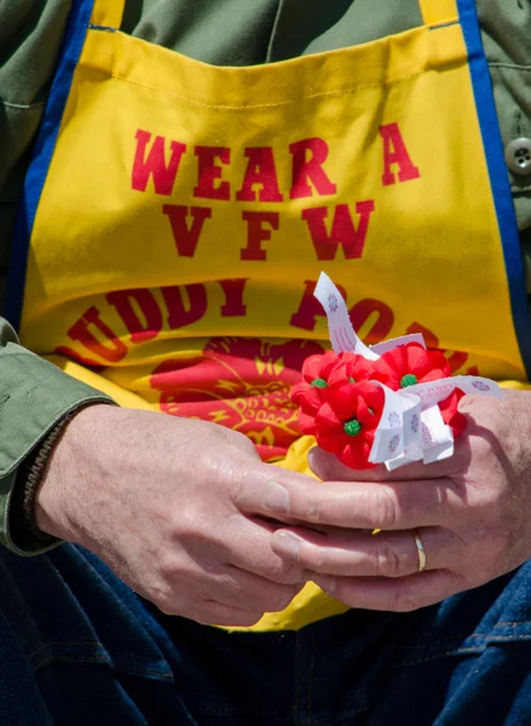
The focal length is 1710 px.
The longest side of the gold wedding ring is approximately 2.1 centimeters.
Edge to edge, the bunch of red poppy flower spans 7.4 centimeters.
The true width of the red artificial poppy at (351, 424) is 3.8 centimeters.
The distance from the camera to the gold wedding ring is 84.3 centimeters.
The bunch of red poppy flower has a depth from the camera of 79.6 centimeters.
